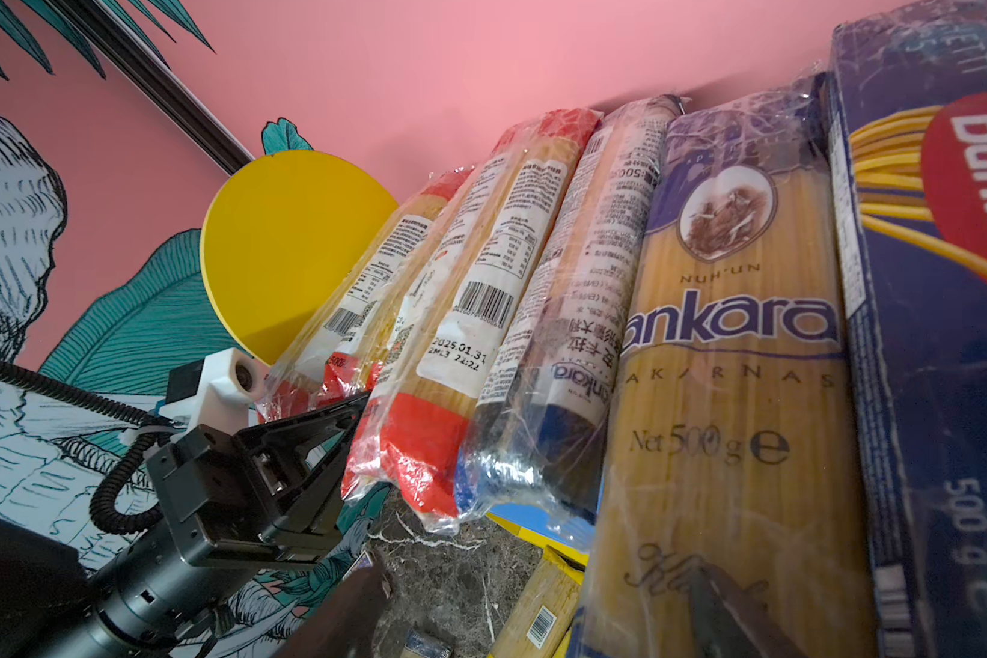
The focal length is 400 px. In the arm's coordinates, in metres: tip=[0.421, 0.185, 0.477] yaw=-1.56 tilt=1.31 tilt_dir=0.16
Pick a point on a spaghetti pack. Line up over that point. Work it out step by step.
Spaghetti pack: pixel (973, 99)
Where the gripper would land: (573, 612)
Offset right in the picture ≈ 0.151 m
Offset up in the picture ≈ 0.109 m
Picture right, in the arm's axes = (cos(yaw), sin(yaw)) = (cos(-1.56), sin(-1.56)) = (0.011, -1.000)
Picture up, in the arm's axes = (-sin(yaw), cos(yaw)) = (1.000, 0.011)
Move = offset right · picture right + offset up · picture up = 0.151 · (0.011, -1.000) + 0.109 · (1.000, 0.011) = (0.111, -0.150) m
New position = tip + move = (0.421, 0.185) + (0.111, -0.150) = (0.532, 0.035) m
Length of the move = √(0.111² + (-0.150)²) = 0.187 m
Lined up to begin with (within 0.02 m)? 0.187 ≥ 0.02, so no
